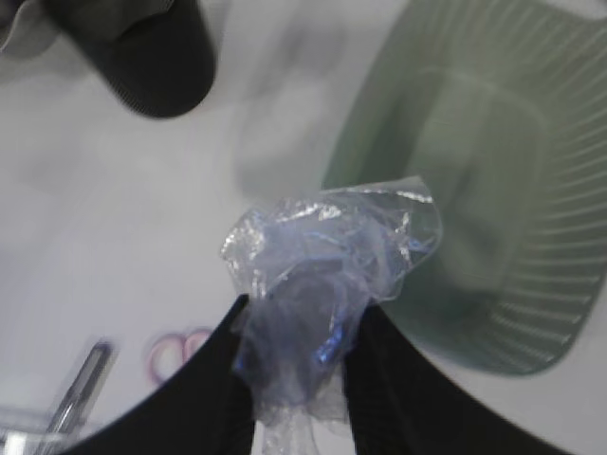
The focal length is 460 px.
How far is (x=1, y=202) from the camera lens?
335mm

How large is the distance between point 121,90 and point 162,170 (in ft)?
0.20

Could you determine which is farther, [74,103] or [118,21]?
[74,103]

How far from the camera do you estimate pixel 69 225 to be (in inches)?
13.08

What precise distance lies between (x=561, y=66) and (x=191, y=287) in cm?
28.7

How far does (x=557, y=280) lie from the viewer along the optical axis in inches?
10.62

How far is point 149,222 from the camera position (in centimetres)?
33.2

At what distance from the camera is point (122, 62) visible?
0.28m

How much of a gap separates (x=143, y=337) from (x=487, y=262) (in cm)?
24.1

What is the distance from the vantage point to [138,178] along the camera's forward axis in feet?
1.11

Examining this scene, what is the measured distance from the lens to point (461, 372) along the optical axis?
0.31 m

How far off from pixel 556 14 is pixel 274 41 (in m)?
0.19

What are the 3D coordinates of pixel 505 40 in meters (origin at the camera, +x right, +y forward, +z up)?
(0.131, 0.307, 0.111)

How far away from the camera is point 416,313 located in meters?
0.31

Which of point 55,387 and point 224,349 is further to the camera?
point 55,387

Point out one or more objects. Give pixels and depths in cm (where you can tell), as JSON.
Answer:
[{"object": "pink scissors", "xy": [175, 354], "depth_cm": 31.5}, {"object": "green basket", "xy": [493, 218], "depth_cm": 32.6}, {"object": "crumpled clear plastic sheet", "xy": [327, 270]}, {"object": "pen holder", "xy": [156, 57], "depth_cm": 28.9}]

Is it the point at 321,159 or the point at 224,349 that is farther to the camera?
the point at 321,159

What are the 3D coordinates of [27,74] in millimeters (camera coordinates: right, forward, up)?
(-208, 351, 101)
